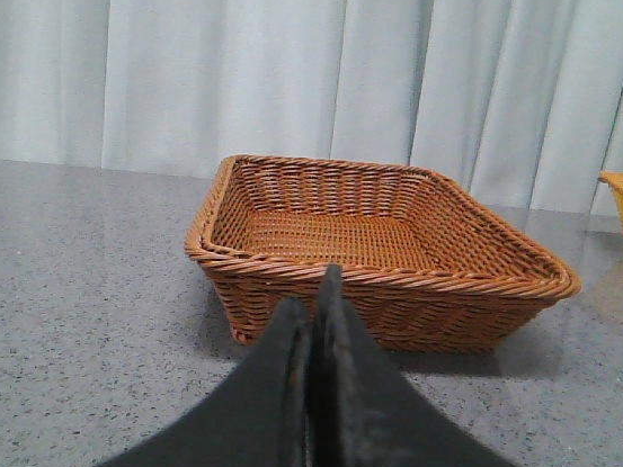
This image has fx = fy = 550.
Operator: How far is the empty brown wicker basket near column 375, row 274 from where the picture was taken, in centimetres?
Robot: Somewhere near 30.7 cm.
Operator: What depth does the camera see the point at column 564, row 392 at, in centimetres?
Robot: Roughly 33.6 cm.
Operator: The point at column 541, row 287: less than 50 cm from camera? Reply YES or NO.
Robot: YES.
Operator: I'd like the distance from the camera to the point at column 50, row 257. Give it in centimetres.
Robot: Depth: 45.8 cm.
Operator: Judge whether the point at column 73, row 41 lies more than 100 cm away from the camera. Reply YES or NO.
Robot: NO.
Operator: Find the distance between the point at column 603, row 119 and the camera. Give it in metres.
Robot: That's 0.780 m.
